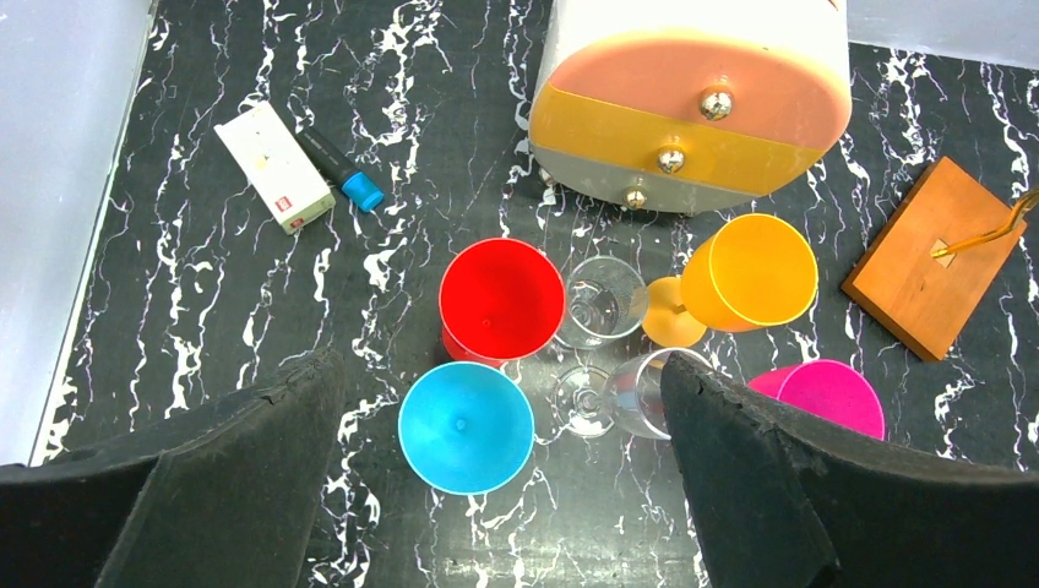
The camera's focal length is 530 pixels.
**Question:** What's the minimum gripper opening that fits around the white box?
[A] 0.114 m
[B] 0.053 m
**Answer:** B

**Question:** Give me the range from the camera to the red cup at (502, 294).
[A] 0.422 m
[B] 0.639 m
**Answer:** A

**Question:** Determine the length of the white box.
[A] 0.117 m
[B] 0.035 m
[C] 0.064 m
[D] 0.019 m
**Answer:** A

